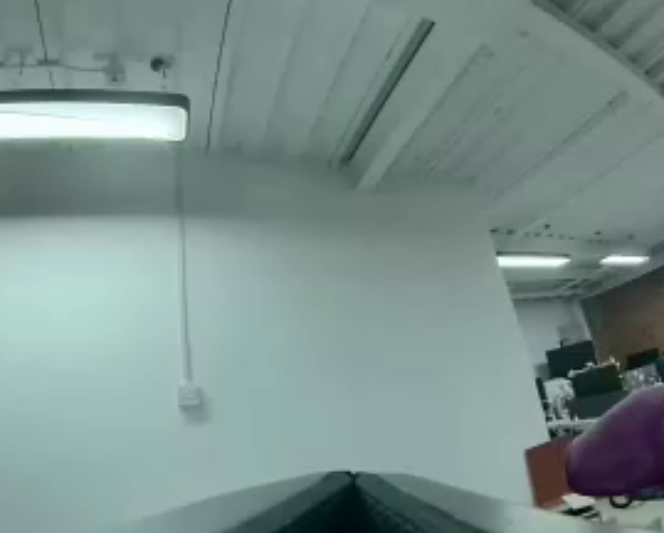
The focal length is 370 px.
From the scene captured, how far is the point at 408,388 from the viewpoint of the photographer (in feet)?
5.695

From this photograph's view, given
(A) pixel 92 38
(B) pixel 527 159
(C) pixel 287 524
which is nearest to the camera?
(C) pixel 287 524

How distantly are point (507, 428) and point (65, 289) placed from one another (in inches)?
90.08

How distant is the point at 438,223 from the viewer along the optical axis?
230.9 centimetres

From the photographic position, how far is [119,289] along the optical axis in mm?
1485

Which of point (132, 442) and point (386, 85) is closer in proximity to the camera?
point (132, 442)

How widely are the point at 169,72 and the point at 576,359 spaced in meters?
5.838

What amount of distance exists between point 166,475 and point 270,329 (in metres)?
0.739

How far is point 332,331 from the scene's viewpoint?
173.7 centimetres

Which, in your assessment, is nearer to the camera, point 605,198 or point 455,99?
point 455,99

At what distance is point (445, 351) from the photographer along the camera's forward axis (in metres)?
1.900

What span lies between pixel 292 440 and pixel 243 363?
0.385 metres

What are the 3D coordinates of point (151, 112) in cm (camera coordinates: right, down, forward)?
(-61.9, -53.1, 117.7)

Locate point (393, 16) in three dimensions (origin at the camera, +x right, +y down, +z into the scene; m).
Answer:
(0.241, -1.039, 1.371)

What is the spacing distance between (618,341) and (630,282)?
3.405 feet

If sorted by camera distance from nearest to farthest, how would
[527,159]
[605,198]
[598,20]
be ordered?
[598,20] < [527,159] < [605,198]

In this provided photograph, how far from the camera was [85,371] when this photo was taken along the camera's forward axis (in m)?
1.304

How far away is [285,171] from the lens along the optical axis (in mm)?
2057

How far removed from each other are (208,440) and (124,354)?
0.485 m

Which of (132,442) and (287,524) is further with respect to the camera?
(132,442)

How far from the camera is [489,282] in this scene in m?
2.239

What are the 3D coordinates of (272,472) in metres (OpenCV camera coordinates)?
(-0.249, 0.834, 1.379)

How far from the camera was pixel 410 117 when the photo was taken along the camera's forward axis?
171.1 cm
